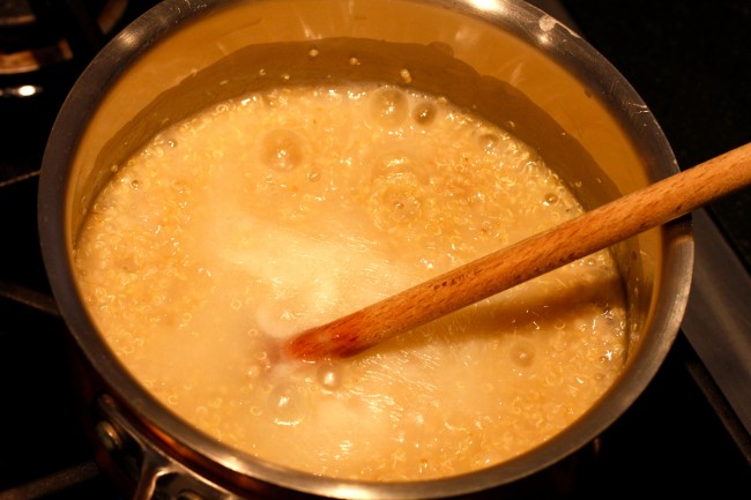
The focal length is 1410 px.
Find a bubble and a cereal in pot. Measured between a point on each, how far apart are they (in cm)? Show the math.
Bubble: pixel (395, 200), depth ≈ 47.0 cm
Cereal in pot: pixel (329, 254), depth ≈ 45.5 cm
Offset in the image plane ≈ 2.8 cm
Depth offset = 47.0 - 45.5 = 1.5 cm
Distance = √(offset in the image plane² + depth offset²) = √(2.8² + 1.5²) = 3.2 cm
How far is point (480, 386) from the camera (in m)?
0.432
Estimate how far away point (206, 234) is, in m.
0.454
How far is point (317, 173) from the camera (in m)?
0.472
